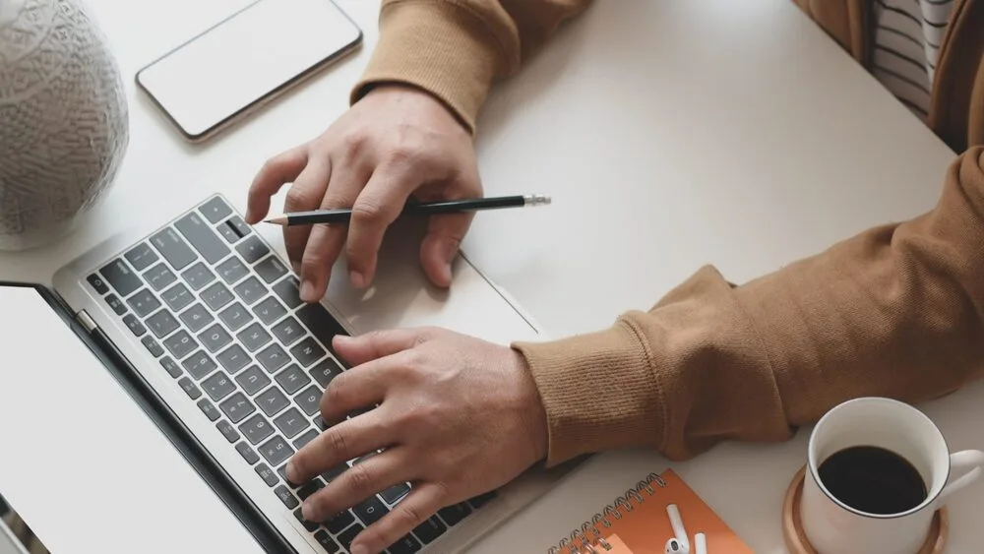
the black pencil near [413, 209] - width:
8 millimeters
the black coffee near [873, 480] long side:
62 millimeters
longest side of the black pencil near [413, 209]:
183 millimeters
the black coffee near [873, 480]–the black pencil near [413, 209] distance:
344 millimeters
